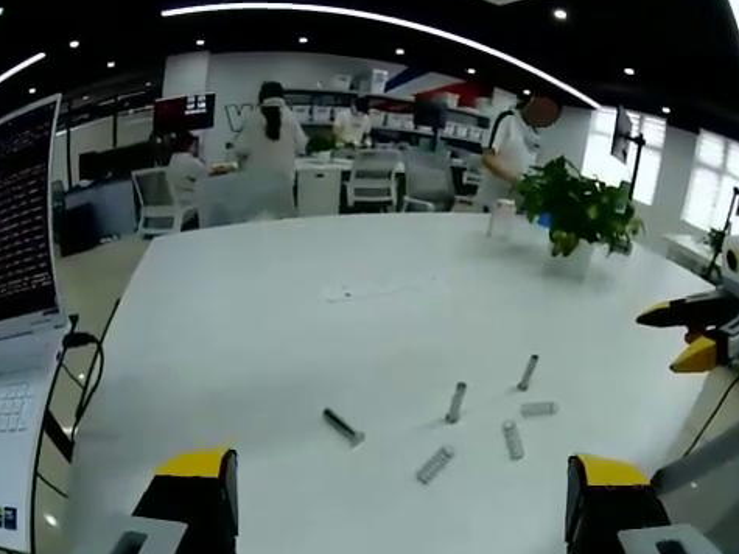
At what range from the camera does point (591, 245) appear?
2.569ft

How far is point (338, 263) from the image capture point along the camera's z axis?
2.615 feet

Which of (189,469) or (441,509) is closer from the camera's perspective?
(189,469)

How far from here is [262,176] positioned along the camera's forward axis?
134.3cm

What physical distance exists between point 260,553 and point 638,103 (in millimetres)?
6653

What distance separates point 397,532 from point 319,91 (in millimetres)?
5925

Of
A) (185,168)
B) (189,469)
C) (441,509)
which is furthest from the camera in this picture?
(185,168)

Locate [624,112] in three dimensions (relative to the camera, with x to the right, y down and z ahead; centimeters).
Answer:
(158.9, -113.4, 146.0)

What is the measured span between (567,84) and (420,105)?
295.6 centimetres

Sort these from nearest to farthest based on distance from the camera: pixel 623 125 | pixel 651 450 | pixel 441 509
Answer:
pixel 441 509 < pixel 651 450 < pixel 623 125

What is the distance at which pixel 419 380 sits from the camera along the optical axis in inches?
17.06

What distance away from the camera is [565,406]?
37.8 cm

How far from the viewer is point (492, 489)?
0.27 m

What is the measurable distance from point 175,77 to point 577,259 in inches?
245.70

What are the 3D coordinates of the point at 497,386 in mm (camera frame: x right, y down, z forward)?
(179, 155, 423)

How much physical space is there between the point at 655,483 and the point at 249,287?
0.79 m

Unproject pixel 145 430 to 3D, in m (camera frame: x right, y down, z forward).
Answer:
(-0.287, 0.178, 0.308)

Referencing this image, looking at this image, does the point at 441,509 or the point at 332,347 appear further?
the point at 332,347

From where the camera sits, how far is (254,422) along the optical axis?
34.9 centimetres

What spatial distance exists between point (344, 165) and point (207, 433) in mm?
3076

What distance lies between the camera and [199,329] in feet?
1.68

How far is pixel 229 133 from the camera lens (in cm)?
493.1
